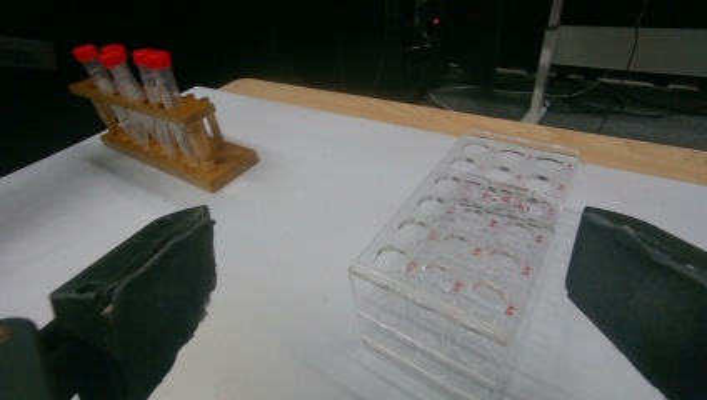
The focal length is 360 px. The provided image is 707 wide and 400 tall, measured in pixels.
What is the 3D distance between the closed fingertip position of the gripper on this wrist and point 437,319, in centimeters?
8.1

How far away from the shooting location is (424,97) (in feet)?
6.306

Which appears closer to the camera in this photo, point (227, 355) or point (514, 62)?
point (227, 355)

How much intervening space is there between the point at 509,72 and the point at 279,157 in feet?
6.621

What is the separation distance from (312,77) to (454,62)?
905 millimetres

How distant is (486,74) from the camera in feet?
5.230

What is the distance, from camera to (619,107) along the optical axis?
1603mm

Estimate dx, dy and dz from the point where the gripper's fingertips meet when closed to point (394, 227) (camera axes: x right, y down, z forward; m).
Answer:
(0.014, 0.009, 0.091)

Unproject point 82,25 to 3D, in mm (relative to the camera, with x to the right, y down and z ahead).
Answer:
(-733, -471, 975)

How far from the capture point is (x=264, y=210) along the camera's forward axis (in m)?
0.341

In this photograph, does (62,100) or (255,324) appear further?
(62,100)

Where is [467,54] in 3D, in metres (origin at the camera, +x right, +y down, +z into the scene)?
(0.569, -0.722, 1.793)

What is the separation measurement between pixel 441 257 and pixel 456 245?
0.039 feet

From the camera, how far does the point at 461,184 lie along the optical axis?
229 millimetres

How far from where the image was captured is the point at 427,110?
50.5cm

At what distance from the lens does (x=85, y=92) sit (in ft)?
1.380

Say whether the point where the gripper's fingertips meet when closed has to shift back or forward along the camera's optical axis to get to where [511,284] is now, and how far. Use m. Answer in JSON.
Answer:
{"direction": "forward", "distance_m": 0.054}

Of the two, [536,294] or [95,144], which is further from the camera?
[95,144]

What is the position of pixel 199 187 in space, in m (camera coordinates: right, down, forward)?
(-0.163, -0.013, 0.383)

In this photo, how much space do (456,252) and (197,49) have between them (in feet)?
4.658

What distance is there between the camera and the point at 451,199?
0.220 meters

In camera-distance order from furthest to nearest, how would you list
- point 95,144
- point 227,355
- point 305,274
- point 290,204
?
point 95,144, point 290,204, point 305,274, point 227,355

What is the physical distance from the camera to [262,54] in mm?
1598

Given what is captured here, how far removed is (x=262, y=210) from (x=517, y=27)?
79.36 inches

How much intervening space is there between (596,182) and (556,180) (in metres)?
0.135

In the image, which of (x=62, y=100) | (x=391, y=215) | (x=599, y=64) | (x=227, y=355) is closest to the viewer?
(x=227, y=355)

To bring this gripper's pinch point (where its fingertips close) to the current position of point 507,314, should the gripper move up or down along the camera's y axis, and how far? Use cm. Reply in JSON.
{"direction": "down", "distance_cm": 4.2}
